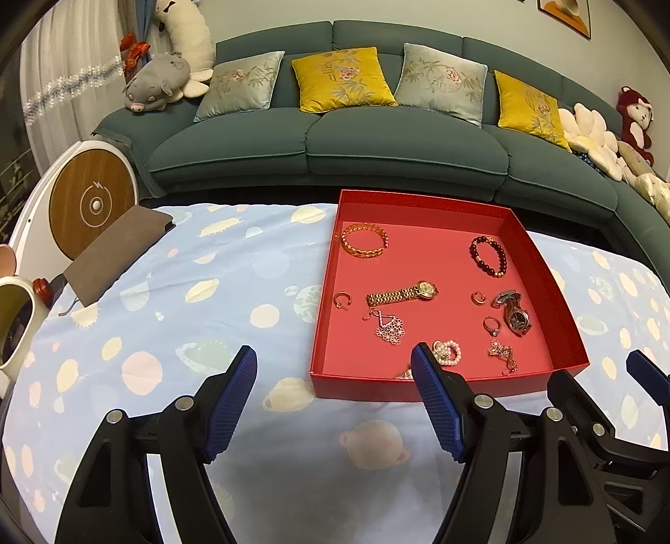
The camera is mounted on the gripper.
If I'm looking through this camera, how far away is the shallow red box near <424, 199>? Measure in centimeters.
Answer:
Approximately 31.6 centimeters.
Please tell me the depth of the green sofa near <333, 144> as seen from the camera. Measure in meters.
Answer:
Approximately 0.785 meters.
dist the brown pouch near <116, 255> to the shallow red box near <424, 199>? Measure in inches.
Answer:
Approximately 17.9 inches.
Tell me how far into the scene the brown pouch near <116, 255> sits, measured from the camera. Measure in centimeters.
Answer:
Approximately 30.7 centimeters.
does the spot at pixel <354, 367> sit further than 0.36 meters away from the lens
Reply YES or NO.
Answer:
NO.
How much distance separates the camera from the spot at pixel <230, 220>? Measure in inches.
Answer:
Approximately 14.5 inches.
